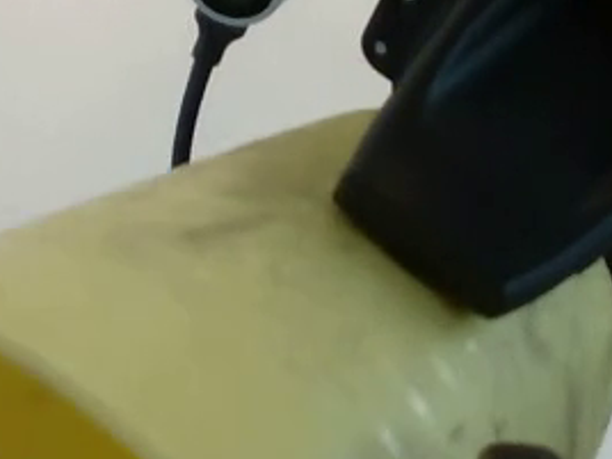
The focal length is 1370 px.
The spot at <220, 108> appears at a camera distance of 734 mm.
From the viewpoint of this photo, the spot at <473, 58> is 158 mm away.
The distance from the spot at <517, 30> to the spot at <227, 391> is 66 mm.
